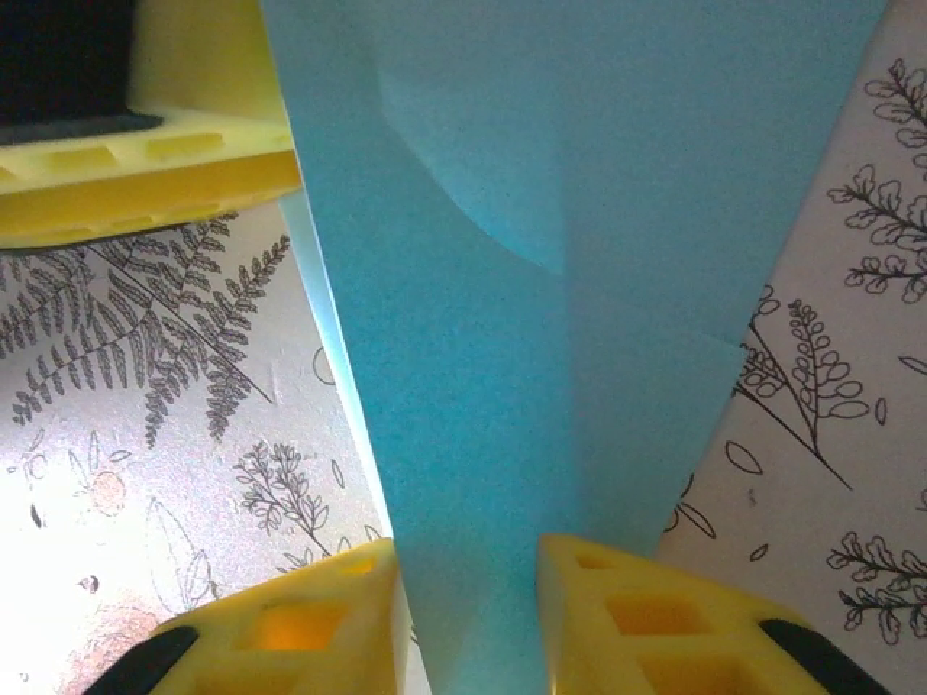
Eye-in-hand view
(1) Camera view: the paper at x=551, y=217 left or right of the gripper?
Solution: right
(2) Approach-axis distance from fingertips to the paper at x=551, y=217, please. In mm, please.
Solution: 23 millimetres
(3) Measure how far the paper at x=551, y=217 sits above or below the gripper's centerline in the wrist view. In mm, please.
Solution: up 52 millimetres
